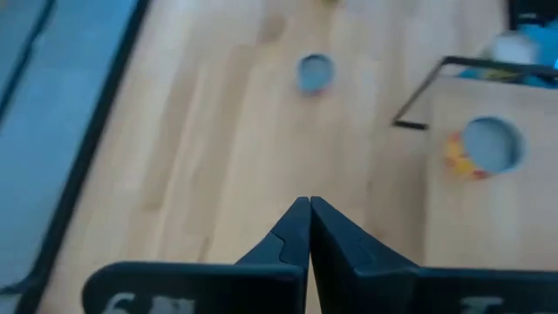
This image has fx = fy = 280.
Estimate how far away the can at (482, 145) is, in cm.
29.9
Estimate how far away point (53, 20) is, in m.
1.638
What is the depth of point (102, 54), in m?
1.577
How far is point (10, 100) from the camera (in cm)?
148.7
